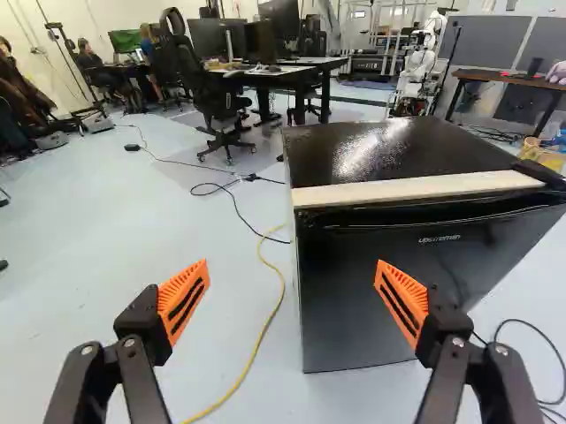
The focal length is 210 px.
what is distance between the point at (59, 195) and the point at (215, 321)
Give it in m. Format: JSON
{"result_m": 2.17}
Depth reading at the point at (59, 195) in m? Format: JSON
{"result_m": 1.92}
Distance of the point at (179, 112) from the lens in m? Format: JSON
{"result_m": 3.99}
